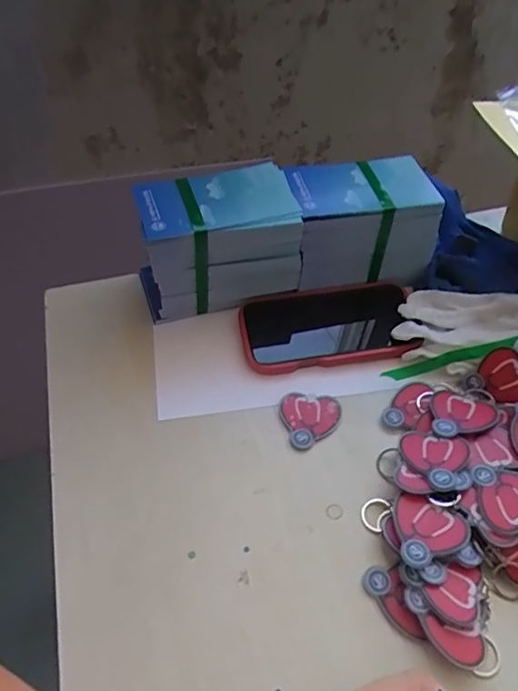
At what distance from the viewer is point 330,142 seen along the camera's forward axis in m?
1.063

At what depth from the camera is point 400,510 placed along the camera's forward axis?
1.211ft

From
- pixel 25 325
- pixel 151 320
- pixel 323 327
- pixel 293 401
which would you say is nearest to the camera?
pixel 293 401

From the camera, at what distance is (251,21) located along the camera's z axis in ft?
2.910

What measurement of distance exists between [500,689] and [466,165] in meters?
1.120

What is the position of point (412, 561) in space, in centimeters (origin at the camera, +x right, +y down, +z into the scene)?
(10.2, 14.4, 34.4)

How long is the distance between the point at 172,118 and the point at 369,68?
15.23 inches

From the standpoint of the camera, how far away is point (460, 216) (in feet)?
1.885

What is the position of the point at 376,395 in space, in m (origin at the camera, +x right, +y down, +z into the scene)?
(0.104, 0.045, 0.454)

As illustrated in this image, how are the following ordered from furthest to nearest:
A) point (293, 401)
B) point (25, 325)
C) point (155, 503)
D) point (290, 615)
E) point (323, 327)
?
1. point (25, 325)
2. point (323, 327)
3. point (293, 401)
4. point (155, 503)
5. point (290, 615)

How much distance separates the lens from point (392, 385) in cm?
45.7

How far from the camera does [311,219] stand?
18.14 inches

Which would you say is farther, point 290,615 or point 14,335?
point 14,335

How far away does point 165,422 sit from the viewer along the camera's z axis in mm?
437

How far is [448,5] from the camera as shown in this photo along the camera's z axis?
94.9 centimetres

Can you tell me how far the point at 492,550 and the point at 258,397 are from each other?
21.2cm

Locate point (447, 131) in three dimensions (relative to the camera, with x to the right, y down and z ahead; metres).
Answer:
(0.416, -0.472, 1.135)

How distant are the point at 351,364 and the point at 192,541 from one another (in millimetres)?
211

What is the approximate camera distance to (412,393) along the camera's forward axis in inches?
17.85

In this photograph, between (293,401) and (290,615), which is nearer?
(290,615)

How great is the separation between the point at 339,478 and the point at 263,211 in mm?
239

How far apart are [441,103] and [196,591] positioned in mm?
1091

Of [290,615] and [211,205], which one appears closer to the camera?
[290,615]
